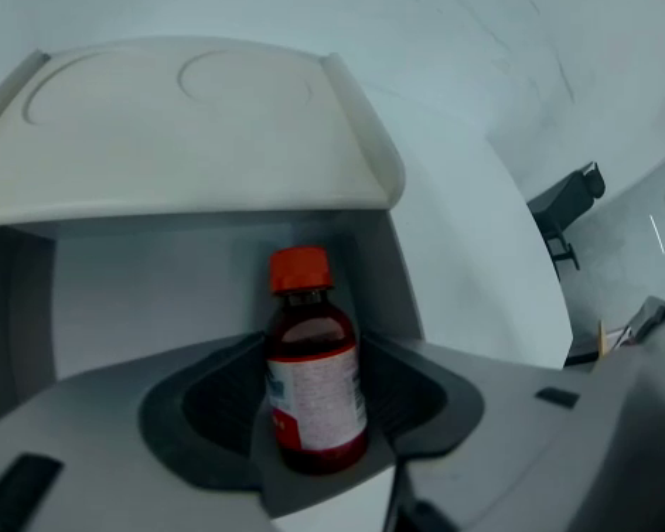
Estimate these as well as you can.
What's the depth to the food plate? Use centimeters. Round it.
I don't see a food plate.

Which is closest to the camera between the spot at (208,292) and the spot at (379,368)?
Going with the spot at (379,368).

